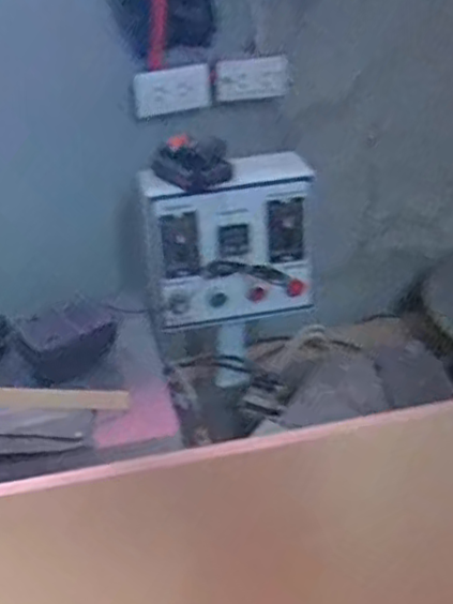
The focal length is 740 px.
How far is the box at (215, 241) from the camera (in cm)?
110.1
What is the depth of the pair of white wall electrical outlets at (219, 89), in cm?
118.9
